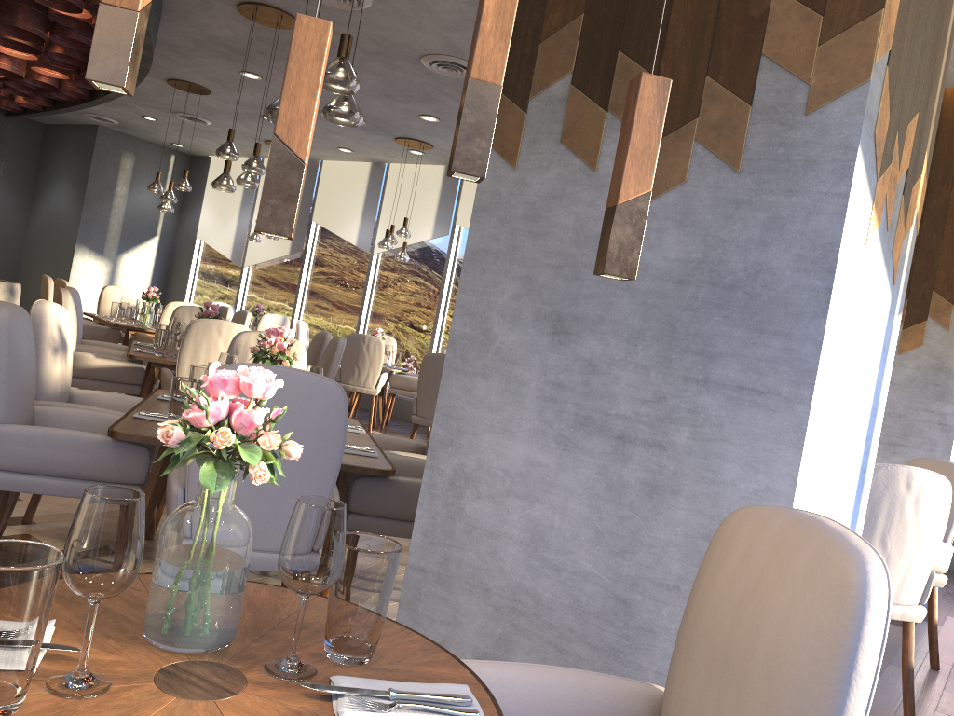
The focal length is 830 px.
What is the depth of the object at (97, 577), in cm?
102.8
